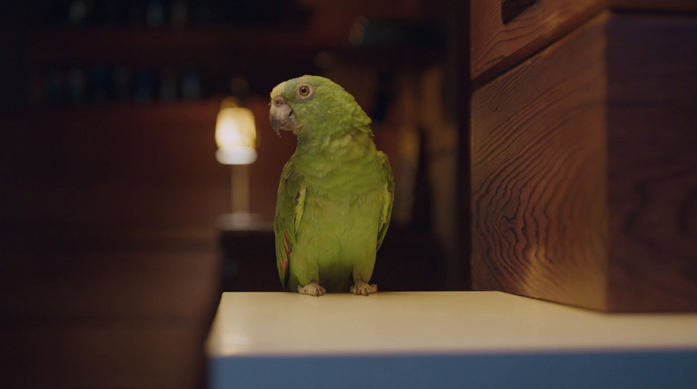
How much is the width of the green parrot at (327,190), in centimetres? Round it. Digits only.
15
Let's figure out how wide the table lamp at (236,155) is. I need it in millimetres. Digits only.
116
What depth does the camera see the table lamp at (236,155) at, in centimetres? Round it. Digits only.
288
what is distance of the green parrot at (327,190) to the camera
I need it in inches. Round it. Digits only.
49
